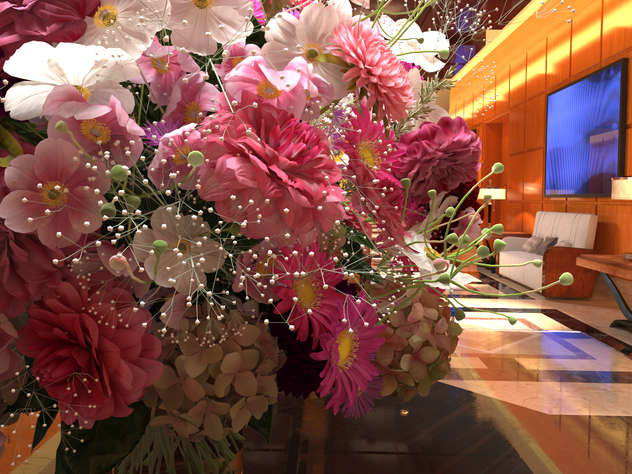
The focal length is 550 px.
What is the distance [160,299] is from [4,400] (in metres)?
0.17

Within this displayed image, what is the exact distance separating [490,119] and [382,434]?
10.7 meters

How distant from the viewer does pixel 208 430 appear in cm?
40

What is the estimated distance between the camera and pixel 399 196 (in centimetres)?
46

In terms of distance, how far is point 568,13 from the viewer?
722 centimetres

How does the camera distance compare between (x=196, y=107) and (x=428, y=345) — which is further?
(x=428, y=345)

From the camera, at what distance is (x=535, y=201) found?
27.1ft

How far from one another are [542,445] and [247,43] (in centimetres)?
63

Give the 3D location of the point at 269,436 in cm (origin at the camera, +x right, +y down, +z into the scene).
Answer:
(-5, 22, 53)

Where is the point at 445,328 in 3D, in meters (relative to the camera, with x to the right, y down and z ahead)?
(0.12, 0.11, 0.51)

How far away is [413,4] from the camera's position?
6202 millimetres

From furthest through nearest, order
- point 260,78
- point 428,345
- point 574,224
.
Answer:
point 574,224 > point 428,345 > point 260,78

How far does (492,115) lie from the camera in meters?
10.4

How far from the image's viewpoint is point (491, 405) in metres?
0.86

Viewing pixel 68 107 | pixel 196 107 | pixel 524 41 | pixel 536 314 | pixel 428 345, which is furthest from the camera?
pixel 524 41

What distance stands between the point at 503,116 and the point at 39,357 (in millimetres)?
10643

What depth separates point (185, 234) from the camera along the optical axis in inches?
13.8

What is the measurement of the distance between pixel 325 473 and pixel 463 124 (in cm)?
43

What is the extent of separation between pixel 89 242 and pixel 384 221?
0.67 feet

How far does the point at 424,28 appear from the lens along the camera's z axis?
7069 millimetres

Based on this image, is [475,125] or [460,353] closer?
[460,353]

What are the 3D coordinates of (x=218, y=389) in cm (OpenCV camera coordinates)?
(-7, 12, 39)

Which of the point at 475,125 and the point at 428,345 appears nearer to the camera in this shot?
the point at 428,345
